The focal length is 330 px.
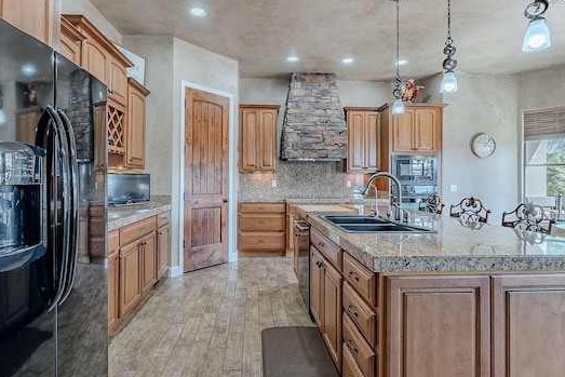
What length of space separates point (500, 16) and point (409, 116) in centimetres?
198

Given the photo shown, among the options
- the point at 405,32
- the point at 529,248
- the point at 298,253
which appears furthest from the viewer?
the point at 405,32

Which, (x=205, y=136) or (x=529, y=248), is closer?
(x=529, y=248)

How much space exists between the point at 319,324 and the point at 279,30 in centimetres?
341

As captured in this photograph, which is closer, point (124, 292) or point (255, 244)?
point (124, 292)

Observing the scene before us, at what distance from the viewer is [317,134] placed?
5.59 meters

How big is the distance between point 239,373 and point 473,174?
5472 mm

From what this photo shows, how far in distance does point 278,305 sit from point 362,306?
1939 mm

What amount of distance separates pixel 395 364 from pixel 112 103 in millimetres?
3172

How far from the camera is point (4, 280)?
1.04 meters

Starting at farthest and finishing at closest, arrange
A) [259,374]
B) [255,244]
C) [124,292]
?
[255,244] > [124,292] > [259,374]

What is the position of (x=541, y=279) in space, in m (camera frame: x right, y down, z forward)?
(1.03, 0.36, 1.34)

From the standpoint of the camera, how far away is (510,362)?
4.38 ft

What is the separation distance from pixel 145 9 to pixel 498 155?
6019 mm

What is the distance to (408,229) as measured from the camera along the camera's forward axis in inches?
79.3

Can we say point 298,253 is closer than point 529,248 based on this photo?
No

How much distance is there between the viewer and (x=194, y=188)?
14.5 ft

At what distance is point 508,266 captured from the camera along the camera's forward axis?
1.31 metres

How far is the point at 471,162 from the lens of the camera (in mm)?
5909

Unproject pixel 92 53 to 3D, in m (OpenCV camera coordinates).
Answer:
(-1.61, -1.15, 2.68)

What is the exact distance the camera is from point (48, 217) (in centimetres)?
118

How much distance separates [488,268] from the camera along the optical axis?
4.30 feet

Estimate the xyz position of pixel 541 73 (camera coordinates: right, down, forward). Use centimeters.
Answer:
(430, -191, 555)
